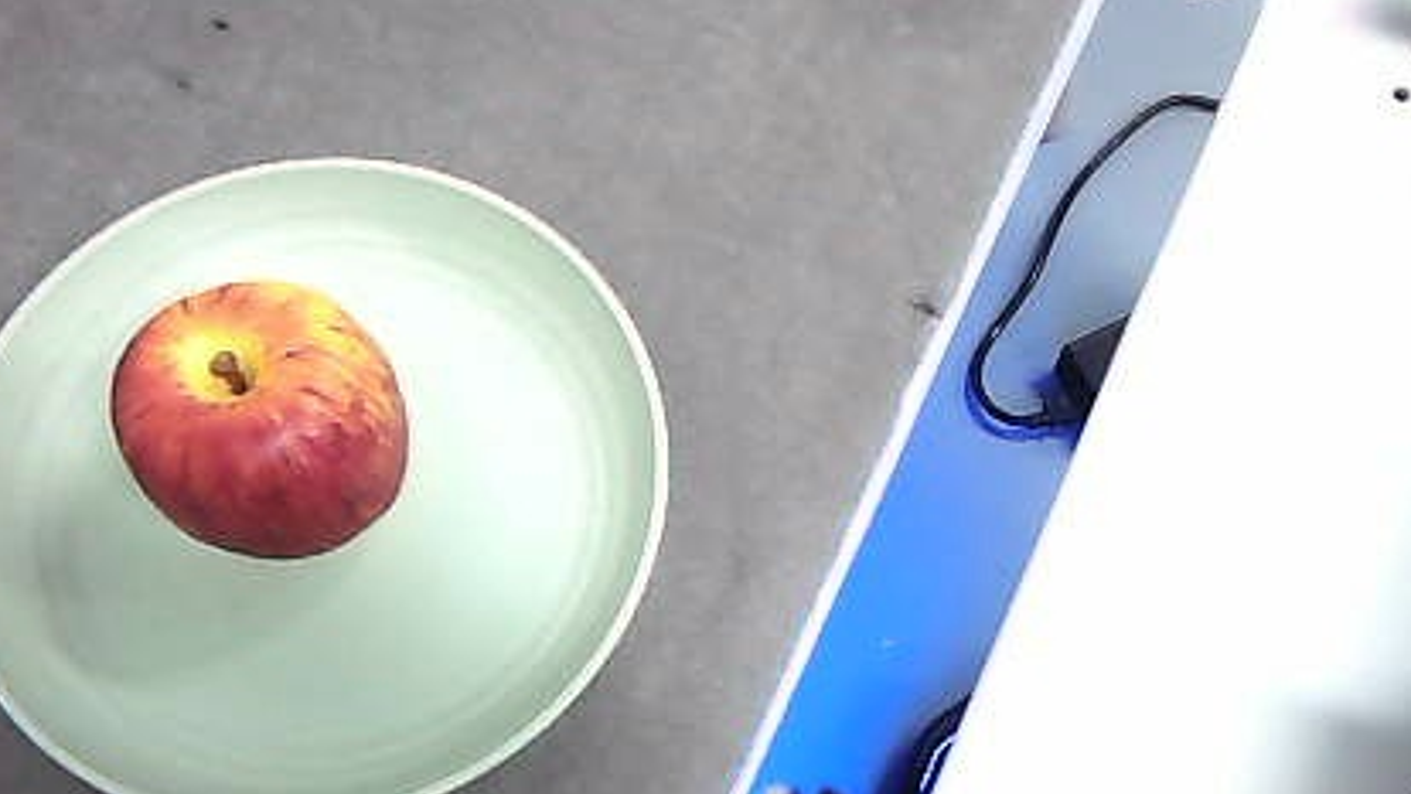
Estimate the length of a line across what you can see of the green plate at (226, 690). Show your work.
Physical size: about 19.7 cm
Opposite edges: (157, 201), (451, 789)
Apparent size = sqrt((451 - 157)^2 + (789 - 201)^2) = 657 px
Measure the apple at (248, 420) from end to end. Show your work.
Physical size: about 7.1 cm
Opposite edges: (114, 420), (407, 420)
Apparent size = 407 - 114 = 293 px
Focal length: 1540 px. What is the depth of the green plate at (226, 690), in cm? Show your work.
Depth = focal length * physical size / apparent size = 1540 * 19.7 / 657 = 46.2 cm
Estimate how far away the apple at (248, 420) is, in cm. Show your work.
Depth = focal length * physical size / apparent size = 1540 * 7.1 / 293 = 37.3 cm
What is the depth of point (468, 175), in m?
0.490
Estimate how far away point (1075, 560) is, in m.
0.456
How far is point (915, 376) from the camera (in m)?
0.475
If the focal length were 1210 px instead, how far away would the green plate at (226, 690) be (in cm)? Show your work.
Depth = focal length * physical size / apparent size = 1210 * 19.7 / 657 = 36.3 cm
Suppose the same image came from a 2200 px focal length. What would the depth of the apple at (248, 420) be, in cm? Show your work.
Depth = focal length * physical size / apparent size = 2200 * 7.1 / 293 = 53.3 cm
